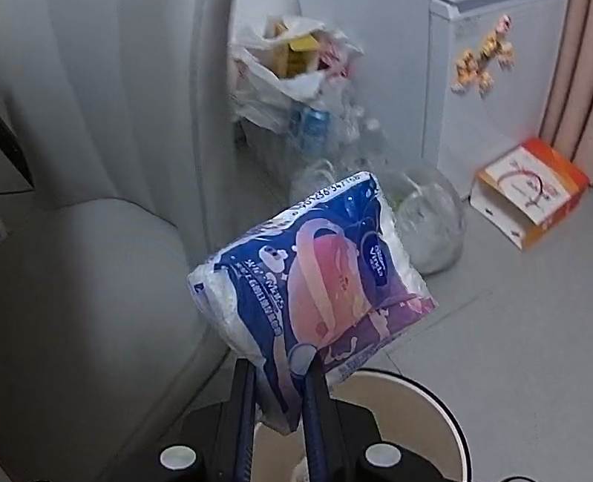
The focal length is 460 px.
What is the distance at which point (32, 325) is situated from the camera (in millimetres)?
534

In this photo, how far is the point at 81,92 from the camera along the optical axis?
0.548 m

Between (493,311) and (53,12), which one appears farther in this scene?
(493,311)

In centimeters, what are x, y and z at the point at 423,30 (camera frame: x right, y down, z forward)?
(24.4, -40.0, 77.7)

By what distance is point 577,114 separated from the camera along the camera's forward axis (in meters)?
0.991

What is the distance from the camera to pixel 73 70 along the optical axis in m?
0.529

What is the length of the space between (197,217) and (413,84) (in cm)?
66.6

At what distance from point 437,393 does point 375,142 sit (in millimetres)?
592

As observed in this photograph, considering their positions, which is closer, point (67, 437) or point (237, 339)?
point (237, 339)

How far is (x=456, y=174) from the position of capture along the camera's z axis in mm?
1038

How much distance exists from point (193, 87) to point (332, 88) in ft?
2.375

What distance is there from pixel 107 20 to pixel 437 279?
2.795ft

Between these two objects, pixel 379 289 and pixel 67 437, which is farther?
pixel 67 437

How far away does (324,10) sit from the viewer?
101.9cm

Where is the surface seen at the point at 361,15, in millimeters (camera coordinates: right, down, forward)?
(147, -495, 912)

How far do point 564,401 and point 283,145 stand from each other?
0.862m

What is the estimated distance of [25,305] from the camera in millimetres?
554

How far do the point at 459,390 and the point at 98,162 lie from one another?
78.7 centimetres

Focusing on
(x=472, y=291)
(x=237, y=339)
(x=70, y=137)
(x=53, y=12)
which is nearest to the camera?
(x=237, y=339)

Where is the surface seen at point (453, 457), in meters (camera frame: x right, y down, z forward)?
(0.169, 0.227, 0.424)

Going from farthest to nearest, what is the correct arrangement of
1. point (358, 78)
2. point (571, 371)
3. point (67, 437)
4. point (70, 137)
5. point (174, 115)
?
point (358, 78), point (571, 371), point (70, 137), point (67, 437), point (174, 115)

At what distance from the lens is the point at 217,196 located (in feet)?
1.268

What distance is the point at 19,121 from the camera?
0.580 metres
